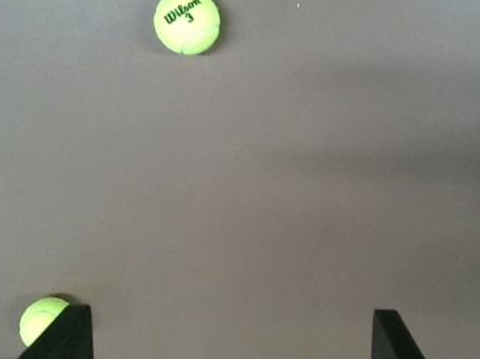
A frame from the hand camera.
Q: how far is the tennis ball at pixel (187, 21) away from the gripper tips
Use centimetres. No need to be exact.
A: ~38 cm
